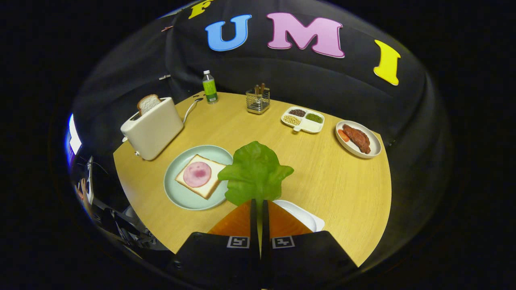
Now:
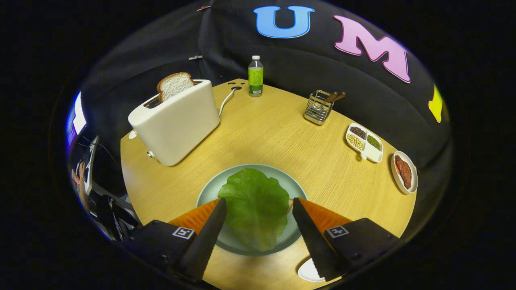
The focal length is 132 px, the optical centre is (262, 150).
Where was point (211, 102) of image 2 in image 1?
[175, 113]
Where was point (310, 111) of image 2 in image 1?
[252, 106]
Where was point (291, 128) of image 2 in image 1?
[235, 121]
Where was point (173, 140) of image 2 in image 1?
[151, 140]
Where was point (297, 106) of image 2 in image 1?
[244, 104]
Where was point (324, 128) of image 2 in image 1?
[264, 115]
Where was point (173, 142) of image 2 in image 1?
[152, 141]
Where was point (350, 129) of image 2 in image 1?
[288, 111]
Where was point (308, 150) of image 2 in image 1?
[246, 133]
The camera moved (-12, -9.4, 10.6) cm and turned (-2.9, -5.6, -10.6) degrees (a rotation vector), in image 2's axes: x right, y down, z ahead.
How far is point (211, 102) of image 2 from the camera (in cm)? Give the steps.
In image 1: (175, 113)
Lens distortion: too large to triangulate
Depth ≈ 30.2 cm
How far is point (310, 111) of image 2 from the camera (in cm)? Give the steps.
In image 1: (252, 106)
Lens distortion: too large to triangulate
Depth ≈ 41.0 cm
